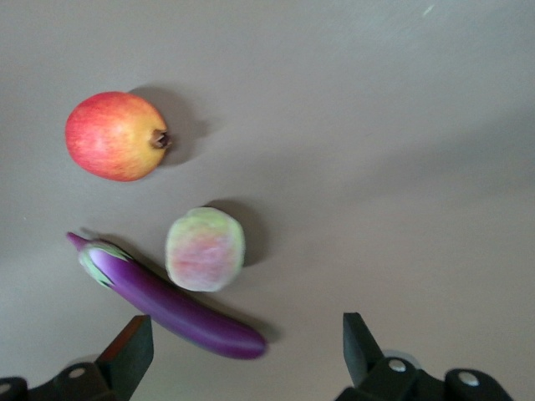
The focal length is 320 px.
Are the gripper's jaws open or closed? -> The gripper's jaws are open, with a wide gap between them.
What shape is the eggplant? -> The eggplant is long, slender and slightly curved.
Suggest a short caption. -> Assorted produce on a plain grey surface
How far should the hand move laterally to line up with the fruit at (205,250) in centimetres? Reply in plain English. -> 4.3 centimeters left, approximately.
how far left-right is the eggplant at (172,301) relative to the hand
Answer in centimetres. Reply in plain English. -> Estimate: 8.7 centimeters left.
